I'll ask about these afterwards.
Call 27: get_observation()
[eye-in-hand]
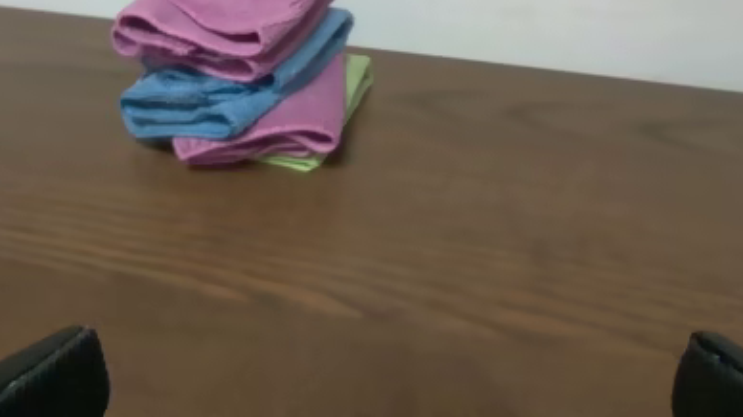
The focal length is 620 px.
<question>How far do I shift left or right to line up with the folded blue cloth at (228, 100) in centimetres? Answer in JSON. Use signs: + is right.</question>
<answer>{"right_cm": -10.0}</answer>
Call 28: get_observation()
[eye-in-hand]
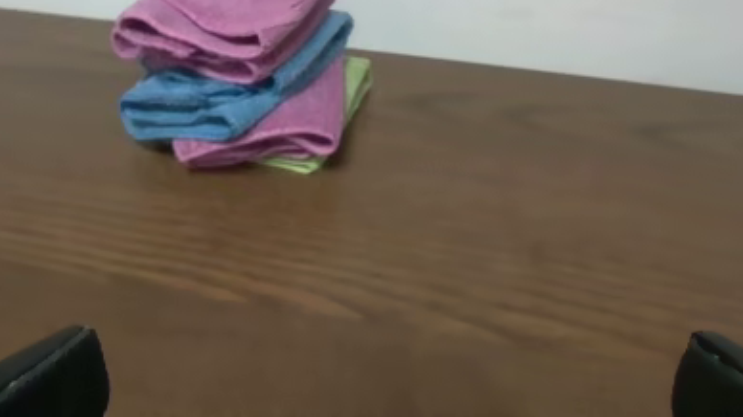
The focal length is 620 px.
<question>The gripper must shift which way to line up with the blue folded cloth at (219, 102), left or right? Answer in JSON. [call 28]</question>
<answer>{"result": "left"}</answer>
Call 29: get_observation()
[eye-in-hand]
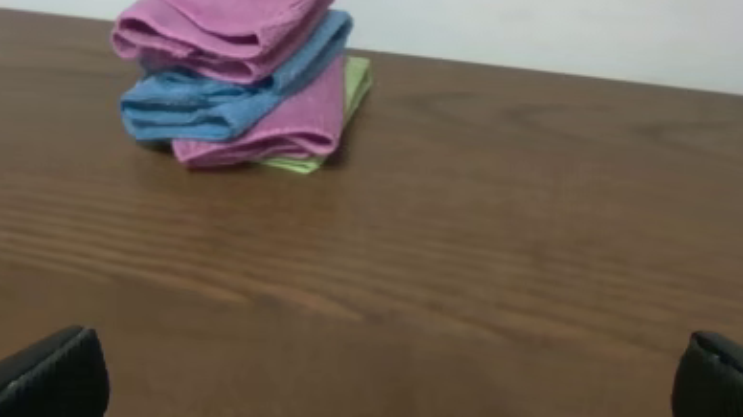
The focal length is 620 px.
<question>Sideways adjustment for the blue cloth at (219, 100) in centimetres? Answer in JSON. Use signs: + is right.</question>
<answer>{"right_cm": -10.6}</answer>
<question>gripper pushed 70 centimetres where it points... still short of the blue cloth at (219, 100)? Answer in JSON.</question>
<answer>{"result": false}</answer>
